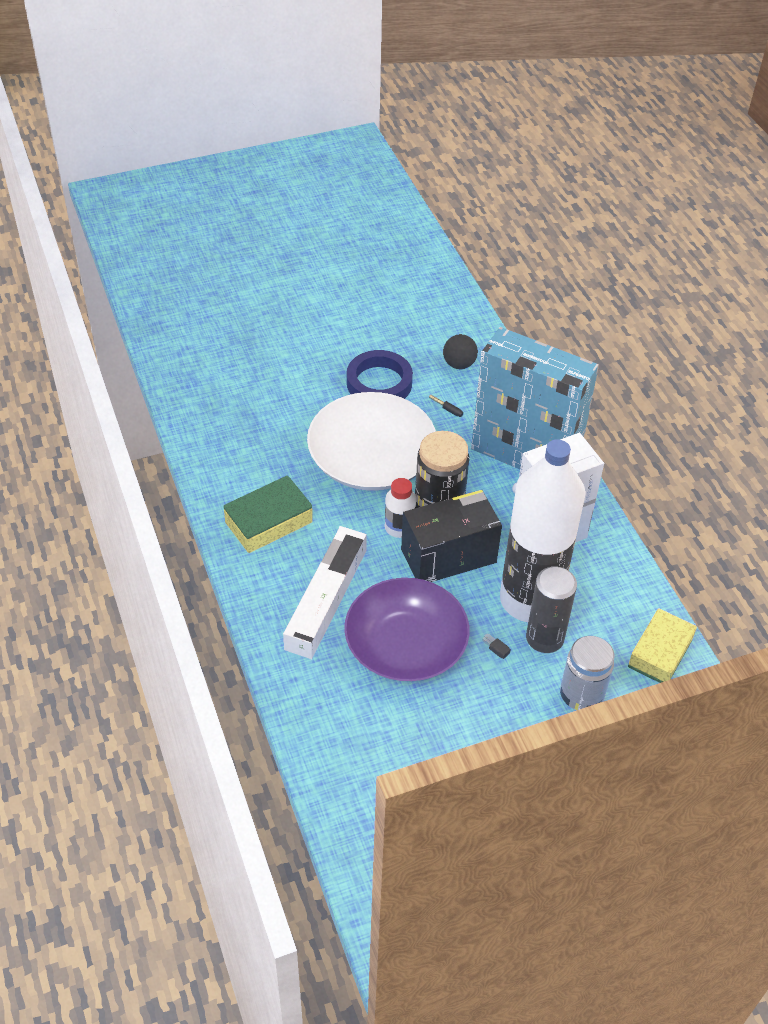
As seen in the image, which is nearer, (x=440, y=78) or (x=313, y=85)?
(x=313, y=85)

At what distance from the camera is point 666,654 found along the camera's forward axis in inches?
67.99

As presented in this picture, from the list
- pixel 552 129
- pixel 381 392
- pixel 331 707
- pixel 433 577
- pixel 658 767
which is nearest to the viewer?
pixel 658 767

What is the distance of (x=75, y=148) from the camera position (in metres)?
2.365

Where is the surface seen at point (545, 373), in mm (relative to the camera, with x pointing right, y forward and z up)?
(227, 1816, 195)

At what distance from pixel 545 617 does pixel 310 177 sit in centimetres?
112.6

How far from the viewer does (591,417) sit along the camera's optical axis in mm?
3142

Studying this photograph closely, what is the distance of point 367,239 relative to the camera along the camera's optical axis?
2326 millimetres

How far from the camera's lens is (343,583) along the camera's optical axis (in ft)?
5.886

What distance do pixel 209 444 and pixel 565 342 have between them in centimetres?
154.1

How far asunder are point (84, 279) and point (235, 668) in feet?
2.772

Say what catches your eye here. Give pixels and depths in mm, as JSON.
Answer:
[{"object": "sponge", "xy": [662, 646], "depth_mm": 1735}, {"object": "plug", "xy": [448, 406], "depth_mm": 2045}]

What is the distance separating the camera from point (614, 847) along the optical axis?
4.033 ft

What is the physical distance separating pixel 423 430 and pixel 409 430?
0.027 m

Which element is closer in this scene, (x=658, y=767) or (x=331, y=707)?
(x=658, y=767)

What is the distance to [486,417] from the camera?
1935 mm

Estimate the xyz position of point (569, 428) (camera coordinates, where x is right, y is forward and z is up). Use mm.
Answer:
(268, 1862, 120)

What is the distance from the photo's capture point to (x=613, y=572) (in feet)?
6.091
